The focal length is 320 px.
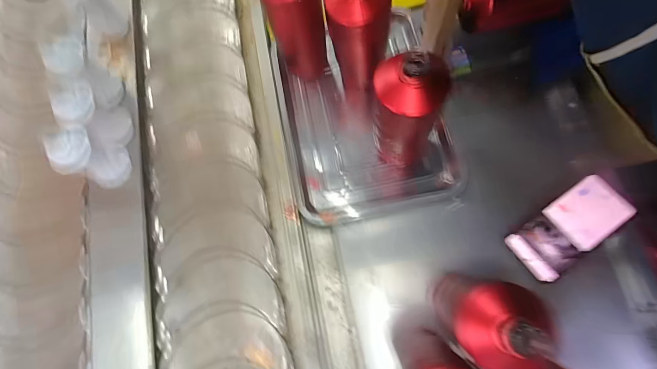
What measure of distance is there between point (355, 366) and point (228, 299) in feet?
0.704

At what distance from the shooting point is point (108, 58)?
558 millimetres

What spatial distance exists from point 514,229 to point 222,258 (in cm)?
42.9

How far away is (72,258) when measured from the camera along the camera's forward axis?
51.6 centimetres

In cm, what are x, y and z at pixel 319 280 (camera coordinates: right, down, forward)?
(-1.4, 15.3, 50.4)

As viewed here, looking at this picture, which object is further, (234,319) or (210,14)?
(210,14)

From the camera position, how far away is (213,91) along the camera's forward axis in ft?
1.773

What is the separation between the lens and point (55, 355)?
18.19 inches

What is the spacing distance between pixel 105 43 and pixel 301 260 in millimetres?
528

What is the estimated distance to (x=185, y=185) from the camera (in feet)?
1.649

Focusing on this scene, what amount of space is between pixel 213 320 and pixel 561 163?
2.031 ft

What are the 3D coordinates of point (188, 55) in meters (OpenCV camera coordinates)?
(-0.250, -0.230, 0.564)

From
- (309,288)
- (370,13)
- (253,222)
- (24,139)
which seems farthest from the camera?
(24,139)

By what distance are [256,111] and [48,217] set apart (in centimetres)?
38.7

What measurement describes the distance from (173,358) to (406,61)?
48.9 centimetres

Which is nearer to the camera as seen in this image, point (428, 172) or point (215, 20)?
point (428, 172)

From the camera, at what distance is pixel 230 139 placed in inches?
20.30

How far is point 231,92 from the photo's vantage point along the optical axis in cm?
53.7

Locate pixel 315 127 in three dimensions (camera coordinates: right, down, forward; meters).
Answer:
(-0.021, -0.096, 0.530)

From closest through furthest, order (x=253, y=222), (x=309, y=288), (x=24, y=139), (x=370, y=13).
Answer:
(x=370, y=13) < (x=309, y=288) < (x=253, y=222) < (x=24, y=139)

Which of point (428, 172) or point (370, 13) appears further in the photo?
point (428, 172)

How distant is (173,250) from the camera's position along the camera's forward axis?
47.6 cm

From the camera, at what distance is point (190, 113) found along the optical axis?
1.748 ft
